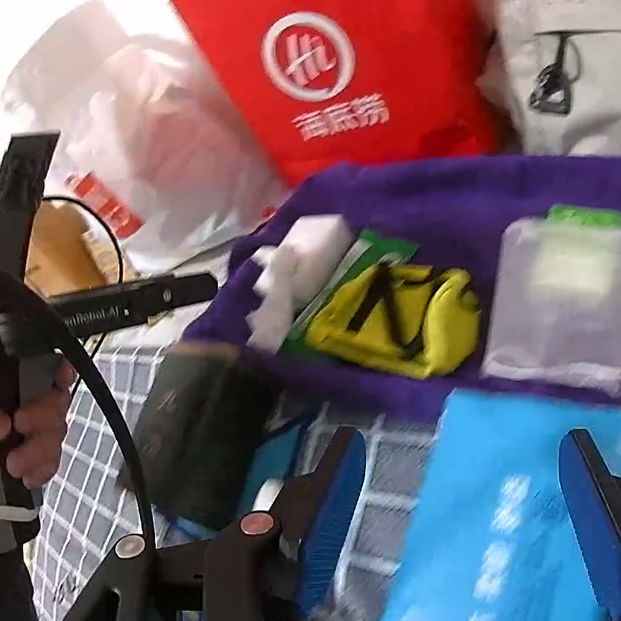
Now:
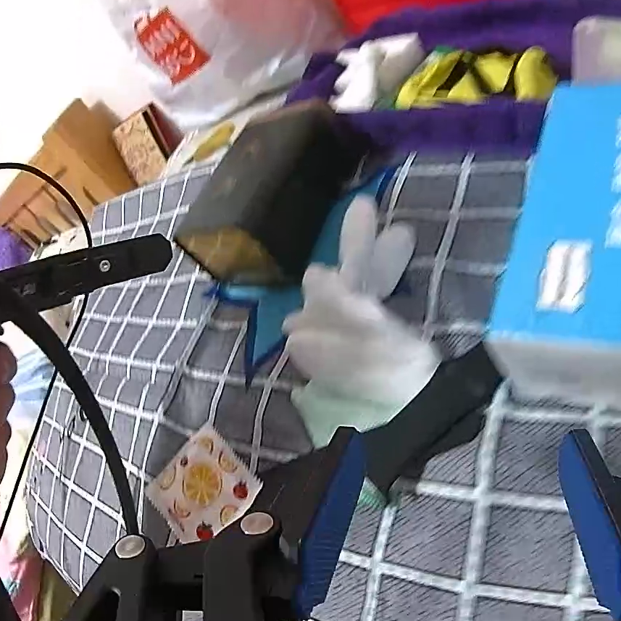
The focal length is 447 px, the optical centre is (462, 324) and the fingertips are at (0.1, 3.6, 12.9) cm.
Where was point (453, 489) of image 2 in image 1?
out of view
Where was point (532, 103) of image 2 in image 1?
[433, 389]
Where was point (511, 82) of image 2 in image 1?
[422, 334]
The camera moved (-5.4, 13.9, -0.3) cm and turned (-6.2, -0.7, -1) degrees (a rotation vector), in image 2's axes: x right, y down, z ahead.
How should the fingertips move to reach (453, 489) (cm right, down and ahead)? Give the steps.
Same point in image 1: out of view, so can't triangulate
Estimated depth ≈ 17.9 cm
Right of the camera ≈ -0.4 cm
Down from the camera ≈ 7.0 cm
Offset = (right, down, depth) - fingertips = (-0.4, 7.0, 17.9) - (0.1, 3.6, 12.9) = (-0.5, 3.4, 5.0) cm
Between the fingers? no
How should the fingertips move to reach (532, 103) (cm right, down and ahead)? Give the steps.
Same point in image 1: (433, 389)
Lens distortion: too large to triangulate
Estimated depth ≈ 24.0 cm
Right of the camera ≈ 4.1 cm
Down from the camera ≈ -13.1 cm
Offset = (right, down, depth) - fingertips = (4.1, -13.1, 24.0) - (0.1, 3.6, 12.9) = (4.0, -16.7, 11.1) cm
Between the fingers? no
